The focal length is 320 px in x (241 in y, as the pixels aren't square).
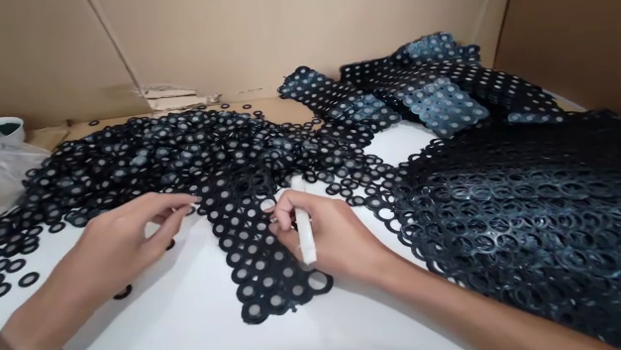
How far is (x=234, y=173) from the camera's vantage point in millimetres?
438

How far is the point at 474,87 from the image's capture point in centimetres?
49.9

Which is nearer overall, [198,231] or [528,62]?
[198,231]

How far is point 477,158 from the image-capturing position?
18.36 inches

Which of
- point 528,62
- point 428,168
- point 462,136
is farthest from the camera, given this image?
point 528,62

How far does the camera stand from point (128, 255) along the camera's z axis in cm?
32.8

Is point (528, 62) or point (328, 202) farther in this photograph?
point (528, 62)

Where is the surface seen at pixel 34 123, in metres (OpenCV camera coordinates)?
(-0.540, -0.130, 0.595)

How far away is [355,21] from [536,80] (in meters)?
0.492

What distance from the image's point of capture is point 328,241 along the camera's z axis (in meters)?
0.331

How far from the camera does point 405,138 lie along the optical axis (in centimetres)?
55.6

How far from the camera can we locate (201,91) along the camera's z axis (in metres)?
0.624

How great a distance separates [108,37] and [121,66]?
74 mm

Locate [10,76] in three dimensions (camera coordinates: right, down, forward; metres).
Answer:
(-0.511, -0.215, 0.487)

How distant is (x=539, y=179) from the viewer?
16.00 inches

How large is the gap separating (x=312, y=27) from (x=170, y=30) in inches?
10.27

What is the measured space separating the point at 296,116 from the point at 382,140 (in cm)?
17.2

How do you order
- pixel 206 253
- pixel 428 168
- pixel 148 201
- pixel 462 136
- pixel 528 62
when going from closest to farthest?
pixel 148 201 < pixel 206 253 < pixel 428 168 < pixel 462 136 < pixel 528 62

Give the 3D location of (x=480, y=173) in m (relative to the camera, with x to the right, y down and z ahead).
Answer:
(0.222, -0.005, 0.438)

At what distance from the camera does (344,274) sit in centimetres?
32.3

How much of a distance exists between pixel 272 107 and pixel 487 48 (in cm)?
52.2

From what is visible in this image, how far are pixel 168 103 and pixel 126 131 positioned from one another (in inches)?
7.23

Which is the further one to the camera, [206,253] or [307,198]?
[206,253]
